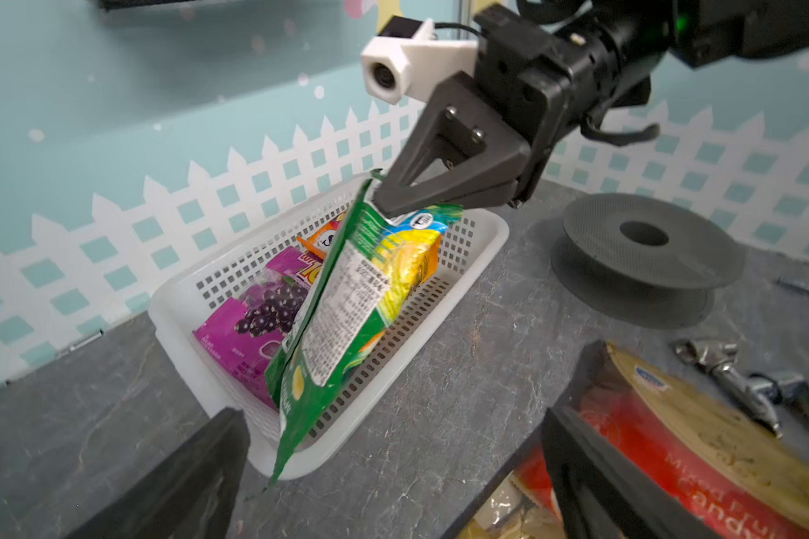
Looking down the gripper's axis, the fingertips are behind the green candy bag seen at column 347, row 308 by 7cm.
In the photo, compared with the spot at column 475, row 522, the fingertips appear higher.
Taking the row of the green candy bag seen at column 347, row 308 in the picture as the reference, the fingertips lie below it.
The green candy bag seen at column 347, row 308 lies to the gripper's left.
